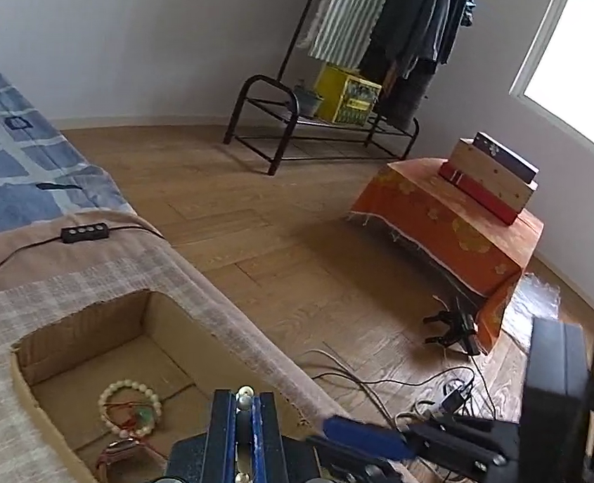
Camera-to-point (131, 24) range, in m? 1.5 m.
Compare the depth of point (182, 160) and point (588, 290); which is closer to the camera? Point (182, 160).
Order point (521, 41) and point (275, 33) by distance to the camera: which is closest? Point (275, 33).
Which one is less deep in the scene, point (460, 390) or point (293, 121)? Point (460, 390).
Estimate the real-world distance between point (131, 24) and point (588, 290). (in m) 3.3 m.
